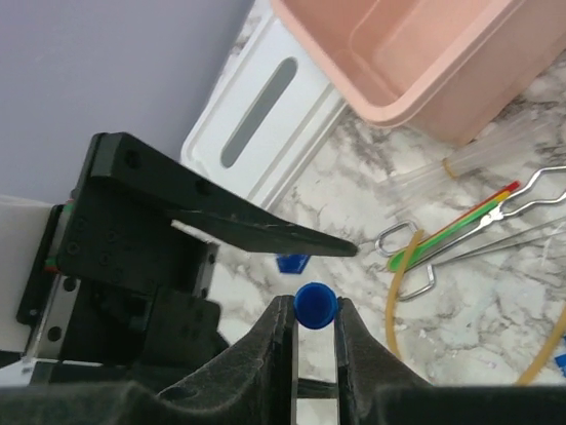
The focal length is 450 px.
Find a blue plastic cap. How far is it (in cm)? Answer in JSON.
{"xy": [316, 305], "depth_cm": 13.1}
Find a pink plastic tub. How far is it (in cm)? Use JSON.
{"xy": [446, 62], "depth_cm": 28.7}
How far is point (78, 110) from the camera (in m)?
0.62
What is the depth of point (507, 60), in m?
0.33
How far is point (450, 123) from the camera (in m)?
0.36
